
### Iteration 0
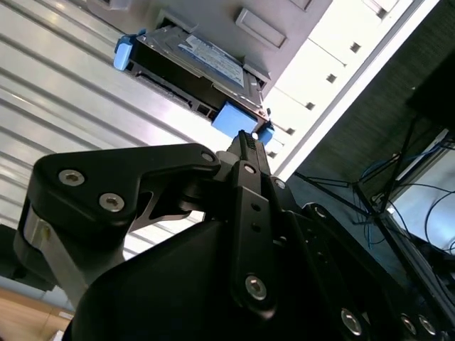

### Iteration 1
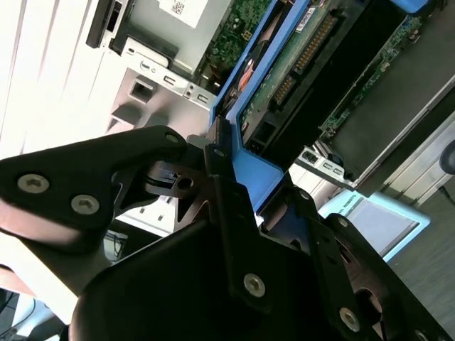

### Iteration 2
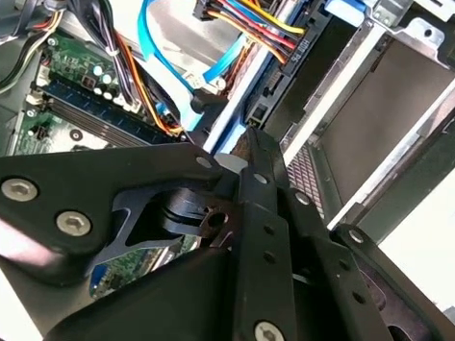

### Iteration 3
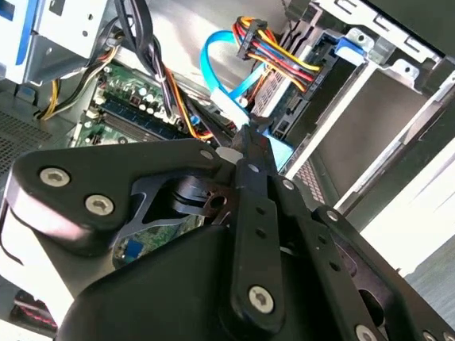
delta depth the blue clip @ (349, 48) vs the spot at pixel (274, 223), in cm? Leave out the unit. 9
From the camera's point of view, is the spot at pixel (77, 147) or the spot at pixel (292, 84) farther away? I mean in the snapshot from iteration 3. spot at pixel (292, 84)
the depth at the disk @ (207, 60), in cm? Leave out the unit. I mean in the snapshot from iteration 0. 22
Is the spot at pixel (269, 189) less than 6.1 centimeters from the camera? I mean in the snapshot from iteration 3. no
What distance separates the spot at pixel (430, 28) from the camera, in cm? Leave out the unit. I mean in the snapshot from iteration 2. 16
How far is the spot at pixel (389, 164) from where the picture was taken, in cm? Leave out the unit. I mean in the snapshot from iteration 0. 118
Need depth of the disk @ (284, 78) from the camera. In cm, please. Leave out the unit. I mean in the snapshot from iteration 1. 12
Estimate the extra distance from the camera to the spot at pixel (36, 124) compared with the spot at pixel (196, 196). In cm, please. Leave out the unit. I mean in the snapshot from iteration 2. 25
